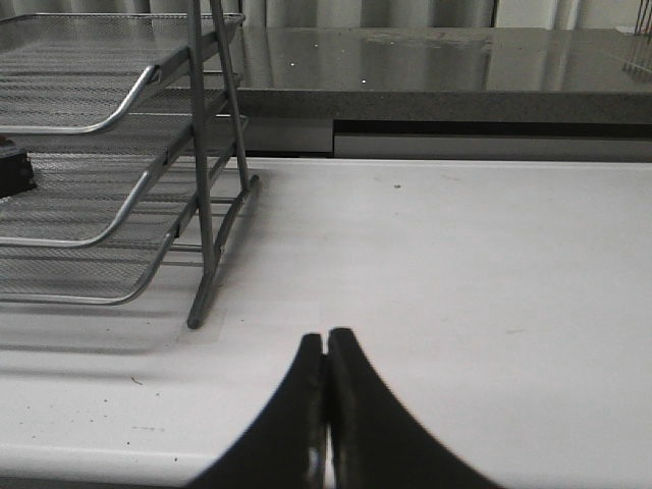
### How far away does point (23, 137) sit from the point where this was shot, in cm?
I'd say 30.3 cm.

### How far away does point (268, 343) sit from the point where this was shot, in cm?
I'd say 37.4 cm.

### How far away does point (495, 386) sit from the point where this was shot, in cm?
I'd say 33.7 cm.

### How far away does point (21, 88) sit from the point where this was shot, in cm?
I'd say 40.4 cm.

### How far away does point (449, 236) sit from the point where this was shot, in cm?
I'd say 51.1 cm.

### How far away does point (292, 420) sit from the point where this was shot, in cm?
I'd say 7.7 cm.

